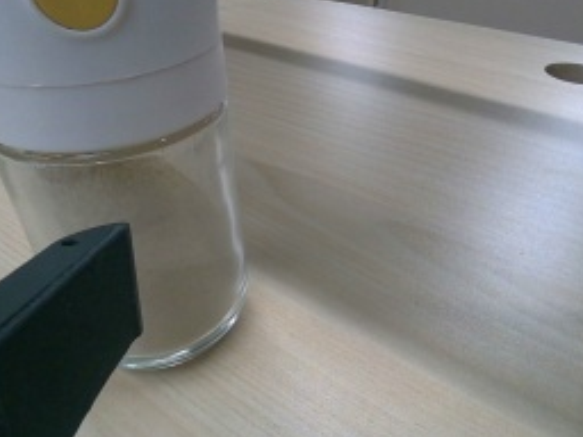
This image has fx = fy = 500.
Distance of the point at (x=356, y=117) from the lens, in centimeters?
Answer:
36.5
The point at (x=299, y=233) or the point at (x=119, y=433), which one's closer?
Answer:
point at (x=119, y=433)
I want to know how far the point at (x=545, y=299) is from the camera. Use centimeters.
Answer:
21.3
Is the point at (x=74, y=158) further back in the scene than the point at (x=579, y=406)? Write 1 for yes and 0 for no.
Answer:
0
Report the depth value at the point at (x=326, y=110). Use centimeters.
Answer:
37.6
